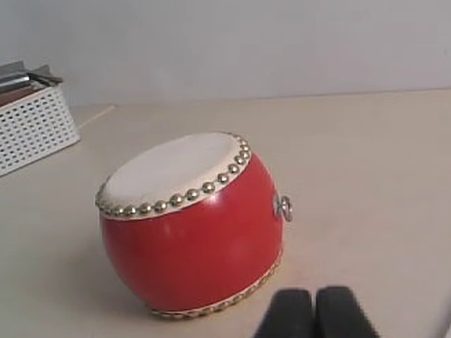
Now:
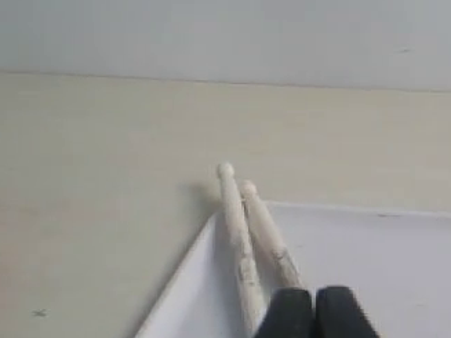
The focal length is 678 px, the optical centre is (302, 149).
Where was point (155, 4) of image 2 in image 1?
[417, 18]
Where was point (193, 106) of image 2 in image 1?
out of view
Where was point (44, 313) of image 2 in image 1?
hidden
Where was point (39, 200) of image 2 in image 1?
[328, 214]
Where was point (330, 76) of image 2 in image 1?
out of view
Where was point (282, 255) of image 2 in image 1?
out of view
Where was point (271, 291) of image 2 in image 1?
out of view
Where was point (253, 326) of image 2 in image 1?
out of view
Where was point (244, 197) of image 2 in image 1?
out of view
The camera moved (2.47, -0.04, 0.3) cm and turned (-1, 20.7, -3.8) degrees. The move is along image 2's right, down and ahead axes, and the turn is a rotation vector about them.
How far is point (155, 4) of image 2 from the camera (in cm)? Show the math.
Match in image 1: (417, 18)
Lens distortion: small
Corrected for the turn = (417, 18) rotated by (1, -20.7, 3.8) degrees = (178, 5)
Shift in x = 178 − 155 = 23 px
Pixels from centre = 178 − 302 = -124 px
Depth = (focal length × move right − pixels from centre × move ahead) / shift = (678 × 2.47 − (-124) × 0.3) / 23 = (1674.66 − (-37.2)) / 23 = 1711.86 / 23 = 74.4 cm
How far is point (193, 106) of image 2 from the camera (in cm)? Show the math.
Match in image 1: out of view, so can't triangulate
Depth ≈ 72.2 cm
